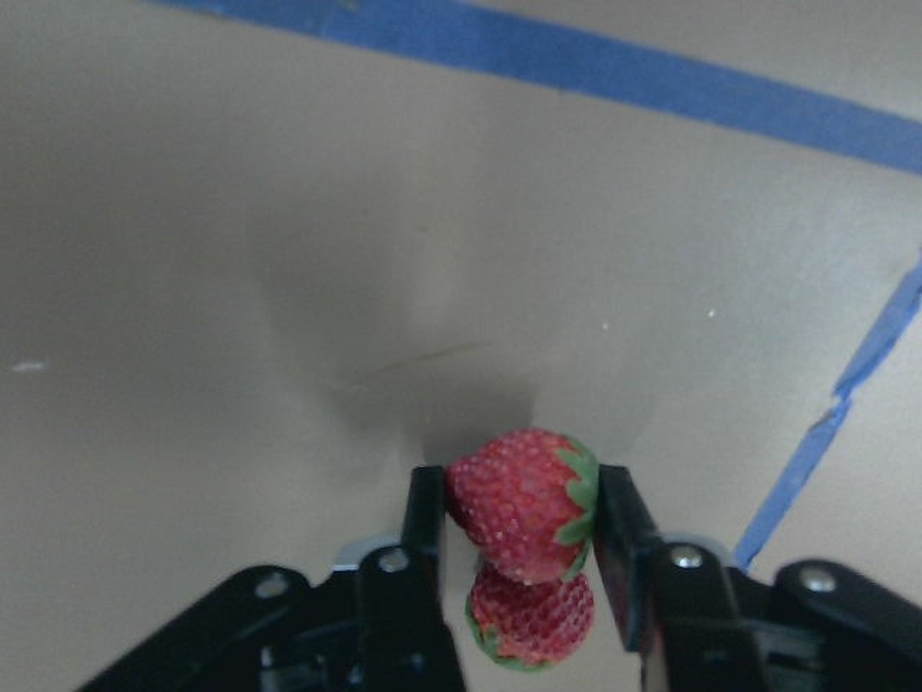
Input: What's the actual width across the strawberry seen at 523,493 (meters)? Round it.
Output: 0.03
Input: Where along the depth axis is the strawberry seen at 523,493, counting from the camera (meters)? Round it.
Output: 0.13
